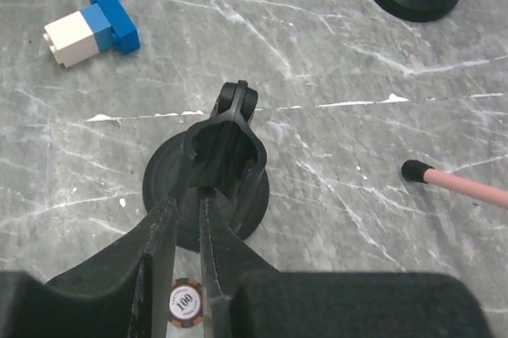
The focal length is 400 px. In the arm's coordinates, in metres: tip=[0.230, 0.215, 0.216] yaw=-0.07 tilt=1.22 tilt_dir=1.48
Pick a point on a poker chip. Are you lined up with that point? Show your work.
Poker chip: pixel (186, 289)
Spot straight below the gripper: (183, 262)
Error right in the image ~ 0.004 m
Error up in the image ~ -0.022 m
Image right, in the arm's axes = (cos(yaw), sin(yaw)) = (cos(-0.07), sin(-0.07)) = (0.998, -0.070)
Image up, in the arm's axes = (-sin(yaw), cos(yaw)) = (0.070, 0.998)
Move = error right * image right + error up * image up = 0.004 * (0.998, -0.070) + (-0.022) * (0.070, 0.998) = (0.002, -0.022) m
Target = tip + move = (0.230, 0.215) + (0.002, -0.022) = (0.232, 0.193) m
Length of the move = sqrt(0.002**2 + (-0.022)**2) = 0.022 m
Lined up (within 0.02 m)? 0.022 >= 0.02, so no
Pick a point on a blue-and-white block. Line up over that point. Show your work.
Blue-and-white block: pixel (98, 28)
Spot straight below the gripper: (183, 262)
Error right in the image ~ -0.085 m
Error up in the image ~ 0.217 m
Image right, in the arm's axes = (cos(yaw), sin(yaw)) = (cos(-0.07), sin(-0.07)) = (0.998, -0.070)
Image up, in the arm's axes = (-sin(yaw), cos(yaw)) = (0.070, 0.998)
Move = error right * image right + error up * image up = -0.085 * (0.998, -0.070) + 0.217 * (0.070, 0.998) = (-0.070, 0.223) m
Target = tip + move = (0.230, 0.215) + (-0.070, 0.223) = (0.160, 0.438) m
Length of the move = sqrt((-0.070)**2 + 0.223**2) = 0.234 m
Lined up before moving (within 0.02 m)? 0.234 >= 0.02, so no
